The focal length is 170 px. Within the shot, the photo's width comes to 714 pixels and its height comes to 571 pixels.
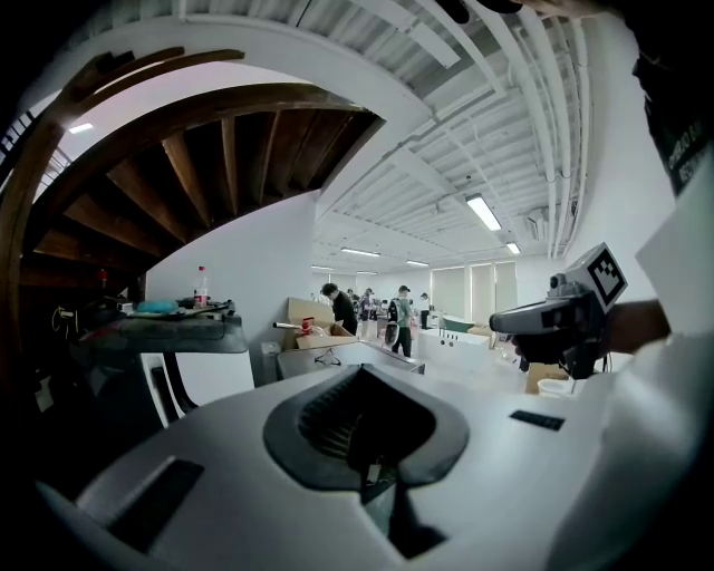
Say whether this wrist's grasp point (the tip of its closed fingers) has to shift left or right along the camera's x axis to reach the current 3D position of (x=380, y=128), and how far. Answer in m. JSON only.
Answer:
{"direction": "right", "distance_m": 0.166}

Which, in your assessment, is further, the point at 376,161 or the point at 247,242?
the point at 247,242

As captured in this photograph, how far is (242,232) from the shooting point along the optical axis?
150.7 centimetres

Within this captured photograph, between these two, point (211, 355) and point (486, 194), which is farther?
point (486, 194)

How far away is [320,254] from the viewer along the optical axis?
4.72 meters

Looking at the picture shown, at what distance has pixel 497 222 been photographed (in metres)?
1.97

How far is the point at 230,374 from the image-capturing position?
0.47 metres

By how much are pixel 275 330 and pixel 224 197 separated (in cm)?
139.2

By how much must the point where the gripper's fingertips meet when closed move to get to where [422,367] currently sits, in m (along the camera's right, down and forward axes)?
(0.335, 0.384, 0.691)

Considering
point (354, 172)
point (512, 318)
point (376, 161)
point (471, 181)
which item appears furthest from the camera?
point (471, 181)

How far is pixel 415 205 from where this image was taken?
2.52m

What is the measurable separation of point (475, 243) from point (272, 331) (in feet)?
16.42

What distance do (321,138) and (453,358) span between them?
13.255 ft

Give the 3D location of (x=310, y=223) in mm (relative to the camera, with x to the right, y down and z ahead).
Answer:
(-577, -761, 2002)

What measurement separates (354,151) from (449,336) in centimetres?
367.3

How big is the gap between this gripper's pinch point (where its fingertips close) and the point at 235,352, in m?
0.62

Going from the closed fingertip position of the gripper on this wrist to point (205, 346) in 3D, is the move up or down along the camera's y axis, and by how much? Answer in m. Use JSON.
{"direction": "down", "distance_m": 0.147}

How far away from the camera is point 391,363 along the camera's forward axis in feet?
2.65

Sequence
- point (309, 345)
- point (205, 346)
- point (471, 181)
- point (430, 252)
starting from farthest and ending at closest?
1. point (430, 252)
2. point (471, 181)
3. point (309, 345)
4. point (205, 346)

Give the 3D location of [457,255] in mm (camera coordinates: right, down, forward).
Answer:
(3433, -966, 5194)

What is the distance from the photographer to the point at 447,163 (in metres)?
1.49

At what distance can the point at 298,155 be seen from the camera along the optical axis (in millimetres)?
1092

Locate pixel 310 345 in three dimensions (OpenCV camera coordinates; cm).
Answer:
(-33.1, 43.8, 114.9)

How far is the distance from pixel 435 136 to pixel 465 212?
53.38 inches

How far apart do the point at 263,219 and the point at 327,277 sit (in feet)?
11.64

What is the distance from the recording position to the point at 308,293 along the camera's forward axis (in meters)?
2.00

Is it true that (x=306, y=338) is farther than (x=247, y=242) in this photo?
No
